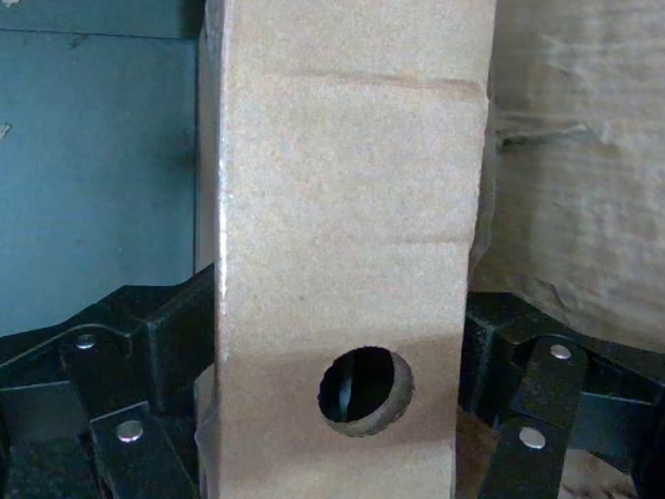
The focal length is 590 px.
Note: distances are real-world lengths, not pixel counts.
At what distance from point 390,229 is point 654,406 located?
56mm

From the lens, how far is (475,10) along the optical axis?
0.393 feet

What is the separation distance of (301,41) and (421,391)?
78mm

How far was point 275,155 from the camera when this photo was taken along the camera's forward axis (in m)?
0.115

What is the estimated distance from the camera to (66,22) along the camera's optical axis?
205mm

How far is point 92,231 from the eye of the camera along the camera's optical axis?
0.237m

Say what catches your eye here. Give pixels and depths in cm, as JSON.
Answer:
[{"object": "box", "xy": [348, 250], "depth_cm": 12.2}]

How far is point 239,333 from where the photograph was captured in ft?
0.393

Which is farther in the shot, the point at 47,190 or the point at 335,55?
the point at 47,190

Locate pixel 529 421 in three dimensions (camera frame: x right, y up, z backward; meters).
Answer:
(0.030, -0.027, -0.095)

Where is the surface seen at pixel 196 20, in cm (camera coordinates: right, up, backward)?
(-5.2, 8.7, -21.9)

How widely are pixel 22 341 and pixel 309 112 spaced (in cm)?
7.0

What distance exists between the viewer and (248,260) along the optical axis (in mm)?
118

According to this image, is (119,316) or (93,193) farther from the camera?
(93,193)

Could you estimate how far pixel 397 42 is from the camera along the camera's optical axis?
0.117m

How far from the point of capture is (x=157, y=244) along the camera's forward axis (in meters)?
0.247
